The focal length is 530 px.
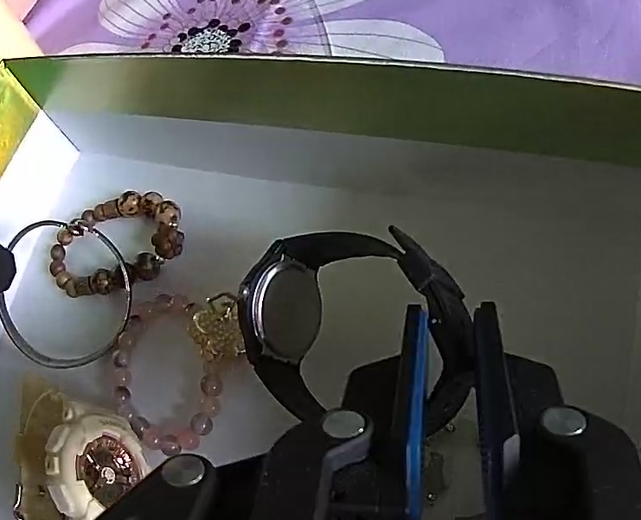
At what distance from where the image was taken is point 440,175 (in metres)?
0.17

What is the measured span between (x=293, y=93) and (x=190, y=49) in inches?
5.97

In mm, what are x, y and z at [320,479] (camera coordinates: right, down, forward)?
(-1, 30, 68)

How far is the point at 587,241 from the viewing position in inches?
6.62

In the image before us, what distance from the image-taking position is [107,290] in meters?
0.22

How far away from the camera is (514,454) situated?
0.07 meters

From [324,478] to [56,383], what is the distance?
0.18 meters

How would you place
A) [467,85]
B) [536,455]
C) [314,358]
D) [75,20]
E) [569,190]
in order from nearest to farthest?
1. [536,455]
2. [467,85]
3. [569,190]
4. [314,358]
5. [75,20]

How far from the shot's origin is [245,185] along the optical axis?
0.721ft

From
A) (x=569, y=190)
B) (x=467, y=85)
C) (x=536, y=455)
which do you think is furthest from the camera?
(x=569, y=190)

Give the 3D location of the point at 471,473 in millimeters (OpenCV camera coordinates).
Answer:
(43, 67, 151)

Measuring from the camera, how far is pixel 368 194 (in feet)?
0.66

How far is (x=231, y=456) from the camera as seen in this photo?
0.18 m

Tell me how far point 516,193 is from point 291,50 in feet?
0.48

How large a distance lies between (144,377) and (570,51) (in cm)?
23.1

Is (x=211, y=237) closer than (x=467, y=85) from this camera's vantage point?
No

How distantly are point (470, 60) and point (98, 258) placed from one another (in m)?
0.19

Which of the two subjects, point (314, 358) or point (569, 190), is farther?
point (314, 358)

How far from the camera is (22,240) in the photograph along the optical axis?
23.8 cm

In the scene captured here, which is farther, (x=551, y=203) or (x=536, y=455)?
(x=551, y=203)

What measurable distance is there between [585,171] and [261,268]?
101mm

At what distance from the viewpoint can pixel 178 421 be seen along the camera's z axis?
0.19 meters

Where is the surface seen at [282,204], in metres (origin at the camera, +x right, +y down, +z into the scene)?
(-0.015, -0.022, 0.211)
